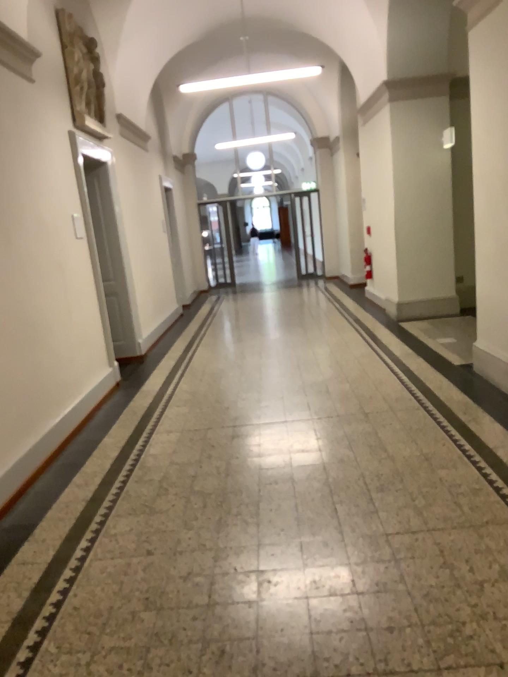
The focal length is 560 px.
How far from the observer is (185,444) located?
12.9ft

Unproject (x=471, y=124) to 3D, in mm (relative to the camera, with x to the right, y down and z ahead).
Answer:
(1724, -1695, 4434)

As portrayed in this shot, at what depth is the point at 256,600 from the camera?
7.35ft

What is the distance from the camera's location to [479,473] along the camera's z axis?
3076 mm

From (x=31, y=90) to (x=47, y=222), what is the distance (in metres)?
0.99

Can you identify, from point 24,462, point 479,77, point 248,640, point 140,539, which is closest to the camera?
point 248,640

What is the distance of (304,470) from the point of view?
3.35 m

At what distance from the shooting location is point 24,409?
370 cm

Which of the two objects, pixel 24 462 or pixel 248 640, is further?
pixel 24 462

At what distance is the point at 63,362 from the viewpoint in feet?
14.5

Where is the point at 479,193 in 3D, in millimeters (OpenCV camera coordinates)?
(1765, -1132, 4379)

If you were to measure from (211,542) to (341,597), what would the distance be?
0.73 metres

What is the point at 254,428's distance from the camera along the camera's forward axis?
13.5 ft

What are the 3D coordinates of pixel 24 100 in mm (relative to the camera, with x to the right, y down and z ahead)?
(-1704, -1741, 4094)

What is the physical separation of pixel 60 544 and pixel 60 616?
0.55 metres

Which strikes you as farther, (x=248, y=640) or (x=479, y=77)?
(x=479, y=77)

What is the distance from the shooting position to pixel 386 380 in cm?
486

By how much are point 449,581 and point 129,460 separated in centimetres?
223

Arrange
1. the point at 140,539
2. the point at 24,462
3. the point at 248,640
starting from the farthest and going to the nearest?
the point at 24,462 > the point at 140,539 > the point at 248,640

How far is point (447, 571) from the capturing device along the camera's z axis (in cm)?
230

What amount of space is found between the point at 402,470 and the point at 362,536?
0.72 metres

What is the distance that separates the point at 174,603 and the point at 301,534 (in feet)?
2.29
